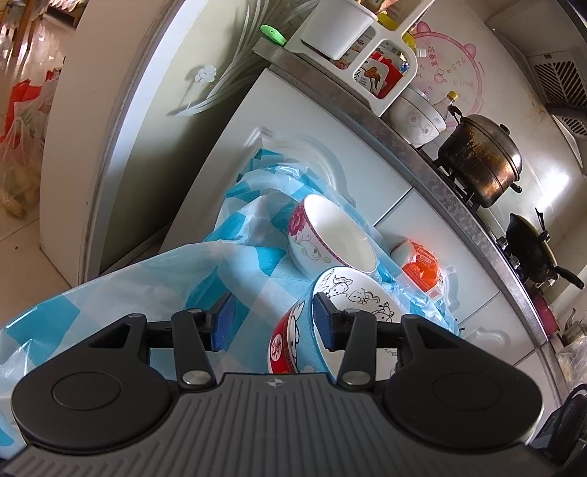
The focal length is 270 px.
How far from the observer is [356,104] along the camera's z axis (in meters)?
0.458

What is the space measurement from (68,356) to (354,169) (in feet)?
1.793

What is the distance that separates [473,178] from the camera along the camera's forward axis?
0.589 m

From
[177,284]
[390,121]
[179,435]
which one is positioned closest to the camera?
[179,435]

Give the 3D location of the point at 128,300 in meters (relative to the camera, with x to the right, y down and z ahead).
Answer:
(-0.092, 0.043, 0.146)

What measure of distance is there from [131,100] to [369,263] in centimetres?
40.0

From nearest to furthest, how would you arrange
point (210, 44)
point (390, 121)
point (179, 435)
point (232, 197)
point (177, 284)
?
point (179, 435)
point (177, 284)
point (232, 197)
point (210, 44)
point (390, 121)

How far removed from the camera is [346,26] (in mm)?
373

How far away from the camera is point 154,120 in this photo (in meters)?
0.466

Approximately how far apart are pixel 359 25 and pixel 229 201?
1.295 ft

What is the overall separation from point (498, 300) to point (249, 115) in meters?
0.786

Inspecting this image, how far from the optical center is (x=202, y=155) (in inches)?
30.09

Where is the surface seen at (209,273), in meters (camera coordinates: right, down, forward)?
(-0.053, 0.033, 0.203)

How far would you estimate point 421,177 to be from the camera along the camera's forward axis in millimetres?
475

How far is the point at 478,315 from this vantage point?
1.879ft

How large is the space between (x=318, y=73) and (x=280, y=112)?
0.117 meters

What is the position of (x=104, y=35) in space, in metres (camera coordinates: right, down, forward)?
(-0.283, -0.316, 0.284)

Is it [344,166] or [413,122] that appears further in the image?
[344,166]

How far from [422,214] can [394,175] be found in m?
0.105

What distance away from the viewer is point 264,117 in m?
0.537

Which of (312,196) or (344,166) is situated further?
(344,166)

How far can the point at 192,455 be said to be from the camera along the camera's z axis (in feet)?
0.114

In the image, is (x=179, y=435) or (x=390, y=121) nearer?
(x=179, y=435)
